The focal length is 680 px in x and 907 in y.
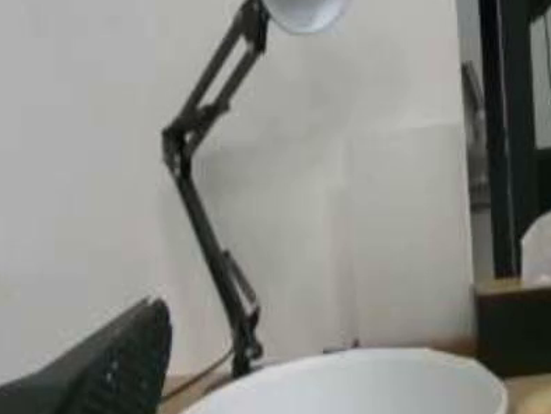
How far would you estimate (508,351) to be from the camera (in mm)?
742

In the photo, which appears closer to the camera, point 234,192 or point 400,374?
point 400,374

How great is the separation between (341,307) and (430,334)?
0.12 meters

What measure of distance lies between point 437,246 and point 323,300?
167 mm

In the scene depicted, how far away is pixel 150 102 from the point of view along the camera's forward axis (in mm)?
938

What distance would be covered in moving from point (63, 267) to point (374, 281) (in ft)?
1.41

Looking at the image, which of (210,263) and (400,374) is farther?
(210,263)

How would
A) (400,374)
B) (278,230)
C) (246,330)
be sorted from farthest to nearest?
(278,230)
(246,330)
(400,374)

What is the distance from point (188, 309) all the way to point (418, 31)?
41.3cm

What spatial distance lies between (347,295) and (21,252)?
45.1cm

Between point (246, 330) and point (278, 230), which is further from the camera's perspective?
point (278, 230)

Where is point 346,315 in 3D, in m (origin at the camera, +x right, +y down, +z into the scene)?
(0.095, 0.108, 0.894)

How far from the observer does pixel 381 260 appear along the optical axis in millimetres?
836

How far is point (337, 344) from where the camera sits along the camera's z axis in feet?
2.96

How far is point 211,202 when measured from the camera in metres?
0.92

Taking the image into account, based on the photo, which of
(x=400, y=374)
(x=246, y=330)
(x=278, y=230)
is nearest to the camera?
(x=400, y=374)

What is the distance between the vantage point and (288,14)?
0.60 meters

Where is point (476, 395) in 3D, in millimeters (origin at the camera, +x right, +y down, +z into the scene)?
(142, 100, 463)

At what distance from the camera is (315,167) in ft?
2.92

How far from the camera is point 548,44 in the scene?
8.487 feet

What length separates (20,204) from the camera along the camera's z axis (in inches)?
38.99

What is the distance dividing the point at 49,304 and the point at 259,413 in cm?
54.5

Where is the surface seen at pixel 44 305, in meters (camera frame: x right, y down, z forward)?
(-0.311, 0.103, 0.995)
